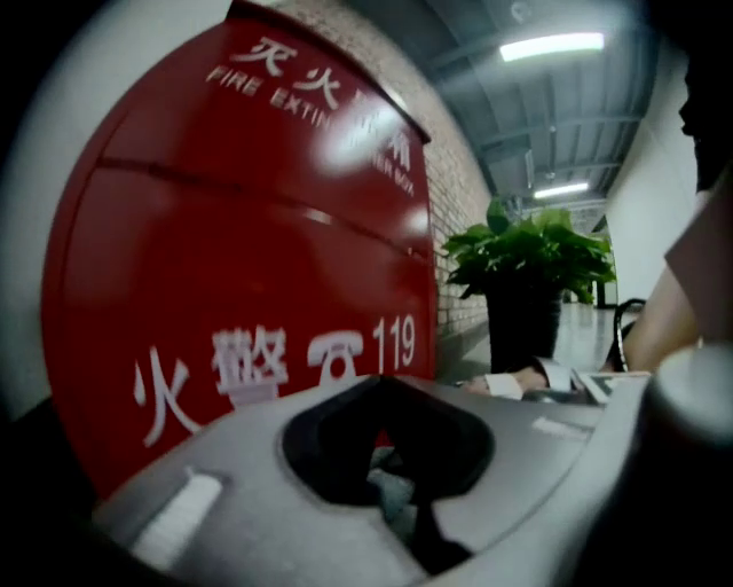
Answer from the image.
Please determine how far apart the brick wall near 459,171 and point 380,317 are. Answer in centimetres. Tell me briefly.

It comes to 153.4 centimetres.

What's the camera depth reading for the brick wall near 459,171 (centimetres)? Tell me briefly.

The camera is 112.4 centimetres from the brick wall near 459,171.

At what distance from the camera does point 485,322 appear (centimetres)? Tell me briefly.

Its depth is about 134.4 centimetres.

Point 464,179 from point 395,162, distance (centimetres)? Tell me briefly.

I'd say 148.5 centimetres.

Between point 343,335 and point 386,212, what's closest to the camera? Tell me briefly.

Point 343,335, by the look of it.

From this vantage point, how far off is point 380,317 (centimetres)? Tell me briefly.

Maybe 15.3 centimetres.

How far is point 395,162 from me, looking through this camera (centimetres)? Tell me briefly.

It's 17.7 centimetres away.

